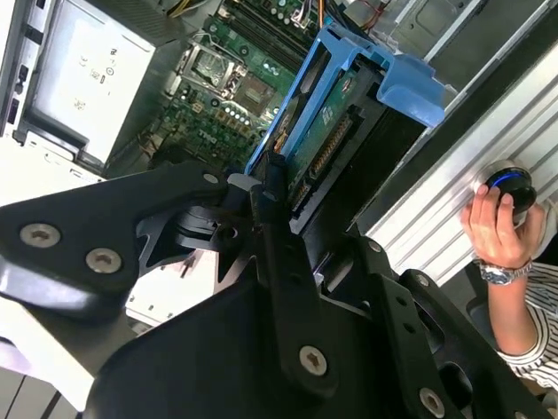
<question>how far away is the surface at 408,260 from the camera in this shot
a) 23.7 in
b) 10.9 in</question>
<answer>a</answer>
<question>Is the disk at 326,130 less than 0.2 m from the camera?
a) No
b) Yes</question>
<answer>b</answer>
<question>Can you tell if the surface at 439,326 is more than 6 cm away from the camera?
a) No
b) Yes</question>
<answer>b</answer>
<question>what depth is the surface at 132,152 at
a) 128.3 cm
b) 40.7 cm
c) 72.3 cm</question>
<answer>b</answer>
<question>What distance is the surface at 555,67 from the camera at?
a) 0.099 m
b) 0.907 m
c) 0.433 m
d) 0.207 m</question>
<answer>c</answer>
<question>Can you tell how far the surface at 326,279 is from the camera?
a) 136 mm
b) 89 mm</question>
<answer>a</answer>
